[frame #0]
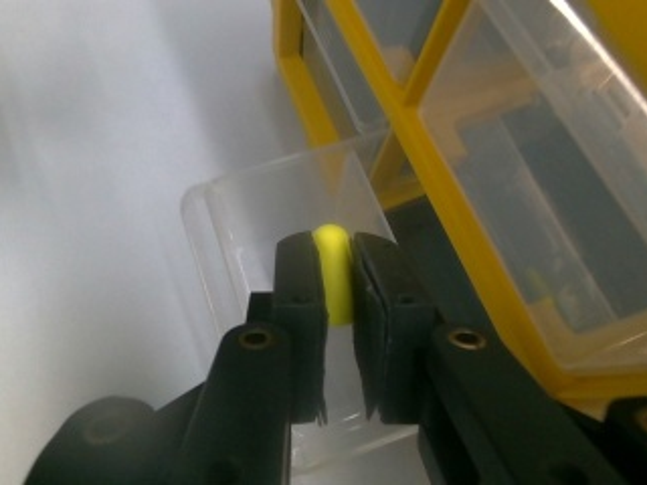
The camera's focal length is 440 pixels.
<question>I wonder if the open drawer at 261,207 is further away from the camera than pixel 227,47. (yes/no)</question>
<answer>No.</answer>
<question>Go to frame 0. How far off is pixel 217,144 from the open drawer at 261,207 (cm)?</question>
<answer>11.3 cm.</answer>
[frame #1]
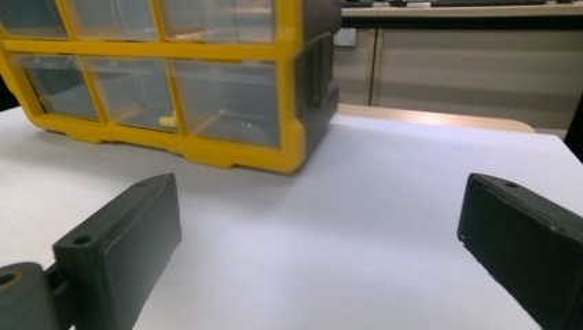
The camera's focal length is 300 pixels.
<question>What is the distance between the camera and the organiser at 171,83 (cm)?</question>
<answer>28.9 cm.</answer>
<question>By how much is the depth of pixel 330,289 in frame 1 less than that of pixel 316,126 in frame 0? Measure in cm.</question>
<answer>11.0 cm.</answer>
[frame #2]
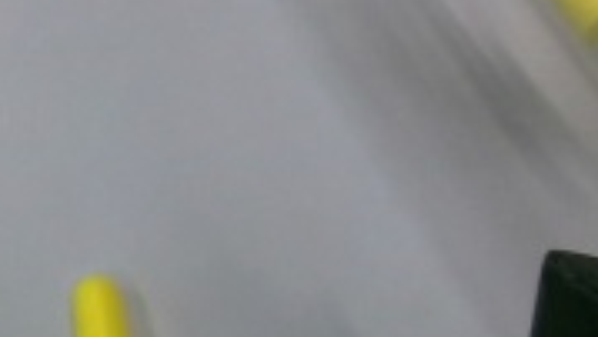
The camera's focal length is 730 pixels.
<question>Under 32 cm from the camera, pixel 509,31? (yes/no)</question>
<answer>Yes.</answer>
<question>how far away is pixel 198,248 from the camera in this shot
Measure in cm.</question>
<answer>16.1 cm.</answer>
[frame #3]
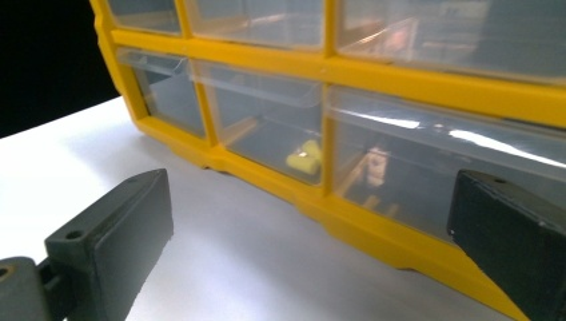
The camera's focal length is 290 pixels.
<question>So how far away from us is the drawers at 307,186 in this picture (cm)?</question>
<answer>21.1 cm.</answer>
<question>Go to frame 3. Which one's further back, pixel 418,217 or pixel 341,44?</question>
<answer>Pixel 418,217.</answer>
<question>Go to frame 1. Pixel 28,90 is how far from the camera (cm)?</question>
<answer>38.5 cm.</answer>
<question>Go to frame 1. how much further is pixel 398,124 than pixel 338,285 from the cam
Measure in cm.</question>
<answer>19.9 cm.</answer>
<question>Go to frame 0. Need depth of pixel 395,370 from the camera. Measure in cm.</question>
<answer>7.4 cm.</answer>
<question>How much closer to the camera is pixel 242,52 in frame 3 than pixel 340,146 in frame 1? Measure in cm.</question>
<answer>15.3 cm.</answer>
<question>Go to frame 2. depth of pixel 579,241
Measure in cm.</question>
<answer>16.7 cm.</answer>
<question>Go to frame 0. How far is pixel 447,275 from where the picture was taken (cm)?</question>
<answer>27.0 cm.</answer>
